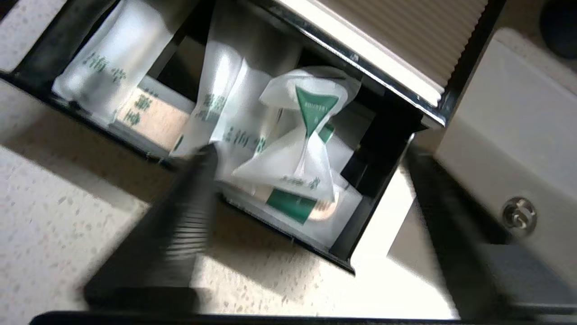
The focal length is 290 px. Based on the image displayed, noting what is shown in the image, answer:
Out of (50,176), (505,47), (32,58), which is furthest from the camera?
(505,47)

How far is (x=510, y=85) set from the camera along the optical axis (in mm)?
313

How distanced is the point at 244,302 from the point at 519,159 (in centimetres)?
41.2

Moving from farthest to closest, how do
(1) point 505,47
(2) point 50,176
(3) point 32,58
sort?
(1) point 505,47 > (2) point 50,176 > (3) point 32,58

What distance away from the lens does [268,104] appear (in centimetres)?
16.5

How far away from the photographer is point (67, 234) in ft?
0.620

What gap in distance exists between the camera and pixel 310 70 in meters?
0.163

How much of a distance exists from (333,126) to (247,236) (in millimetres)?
98

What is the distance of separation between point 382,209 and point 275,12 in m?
0.160

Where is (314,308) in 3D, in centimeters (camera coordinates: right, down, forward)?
(1.8, 10.4, 21.5)

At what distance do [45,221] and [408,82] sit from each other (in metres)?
0.238

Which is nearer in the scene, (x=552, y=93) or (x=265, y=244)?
(x=265, y=244)

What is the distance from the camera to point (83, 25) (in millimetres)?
165

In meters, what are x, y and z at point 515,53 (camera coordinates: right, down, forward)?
(0.218, -0.109, 0.281)

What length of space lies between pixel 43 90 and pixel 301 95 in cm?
13.1

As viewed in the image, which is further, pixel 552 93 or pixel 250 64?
pixel 552 93

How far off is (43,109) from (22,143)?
2.6 cm

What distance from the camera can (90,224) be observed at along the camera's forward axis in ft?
0.629

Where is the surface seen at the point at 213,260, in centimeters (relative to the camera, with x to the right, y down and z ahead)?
(-5.3, 6.5, 20.4)

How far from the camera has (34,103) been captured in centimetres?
19.1

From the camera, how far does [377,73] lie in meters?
0.155

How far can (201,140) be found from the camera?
168 millimetres

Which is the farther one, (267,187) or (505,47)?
(505,47)
